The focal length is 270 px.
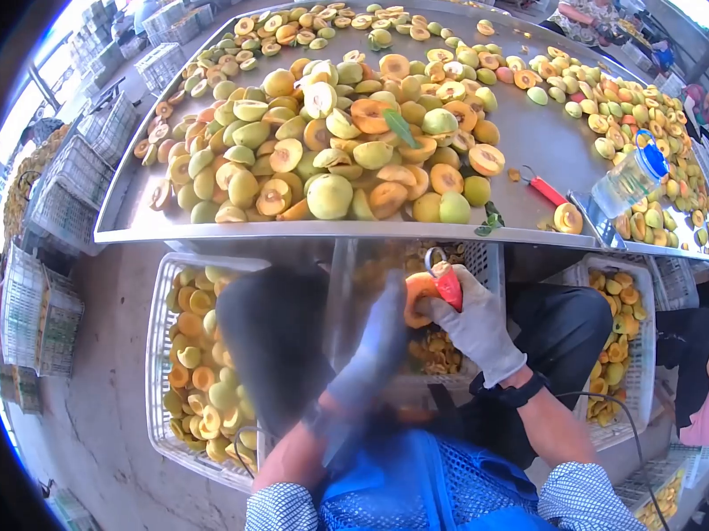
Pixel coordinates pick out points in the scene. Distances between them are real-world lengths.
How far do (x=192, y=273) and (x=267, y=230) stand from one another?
1.269 ft

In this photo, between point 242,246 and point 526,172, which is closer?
point 526,172

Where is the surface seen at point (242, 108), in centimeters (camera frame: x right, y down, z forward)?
(-19.4, -25.6, 37.1)

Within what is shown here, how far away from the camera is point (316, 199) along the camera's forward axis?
1.172 feet

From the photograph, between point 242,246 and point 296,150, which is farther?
point 242,246

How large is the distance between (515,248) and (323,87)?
671 mm

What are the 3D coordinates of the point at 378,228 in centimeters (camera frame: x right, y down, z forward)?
(3.3, -5.1, 37.1)

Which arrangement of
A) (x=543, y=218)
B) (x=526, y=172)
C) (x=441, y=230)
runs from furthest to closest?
(x=526, y=172), (x=543, y=218), (x=441, y=230)

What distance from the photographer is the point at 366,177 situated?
41.4cm

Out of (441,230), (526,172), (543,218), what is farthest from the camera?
(526,172)

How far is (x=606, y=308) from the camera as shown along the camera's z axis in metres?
0.28

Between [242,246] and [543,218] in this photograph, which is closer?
[543,218]

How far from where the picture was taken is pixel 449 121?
38.1 cm

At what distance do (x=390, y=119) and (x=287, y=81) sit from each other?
0.22 metres

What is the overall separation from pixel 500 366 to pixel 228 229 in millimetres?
423

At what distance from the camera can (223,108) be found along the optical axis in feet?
1.25

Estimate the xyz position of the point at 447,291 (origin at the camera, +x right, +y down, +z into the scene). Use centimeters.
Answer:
(10.1, 2.9, 28.5)

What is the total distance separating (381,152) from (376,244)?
1.500 feet

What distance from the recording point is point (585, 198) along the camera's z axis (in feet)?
1.33

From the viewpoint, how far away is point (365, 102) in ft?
1.24

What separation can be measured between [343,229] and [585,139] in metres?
0.69

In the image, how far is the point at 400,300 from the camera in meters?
0.28

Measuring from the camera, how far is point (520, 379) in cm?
25.0
